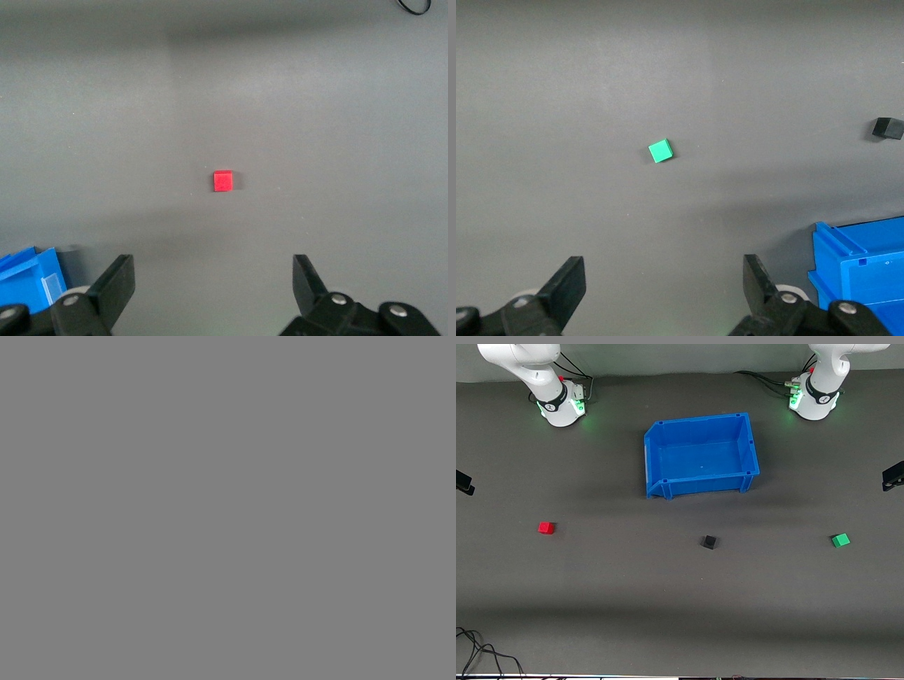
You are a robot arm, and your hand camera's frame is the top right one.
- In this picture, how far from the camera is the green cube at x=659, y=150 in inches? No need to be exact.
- ~22 in
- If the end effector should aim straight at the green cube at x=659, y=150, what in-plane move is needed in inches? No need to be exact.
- 1 in to the left; 3 in up
